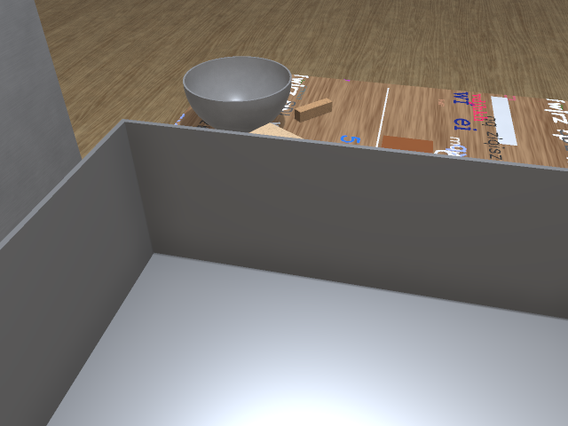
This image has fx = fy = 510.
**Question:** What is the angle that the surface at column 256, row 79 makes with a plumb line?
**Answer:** 23 degrees

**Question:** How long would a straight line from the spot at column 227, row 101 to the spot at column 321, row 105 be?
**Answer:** 0.158 m

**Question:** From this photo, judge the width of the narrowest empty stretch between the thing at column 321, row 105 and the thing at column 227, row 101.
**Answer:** 0.022 m

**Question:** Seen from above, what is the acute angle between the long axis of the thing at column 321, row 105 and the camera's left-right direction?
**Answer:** 35 degrees

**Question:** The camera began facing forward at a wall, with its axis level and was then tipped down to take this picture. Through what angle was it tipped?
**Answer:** 39 degrees

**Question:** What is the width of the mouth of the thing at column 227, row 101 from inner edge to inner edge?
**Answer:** 0.131 m

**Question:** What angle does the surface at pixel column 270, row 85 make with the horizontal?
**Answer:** 64 degrees

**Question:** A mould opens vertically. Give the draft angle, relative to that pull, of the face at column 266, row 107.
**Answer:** 11 degrees

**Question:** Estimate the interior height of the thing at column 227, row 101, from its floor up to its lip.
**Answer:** 0.064 m

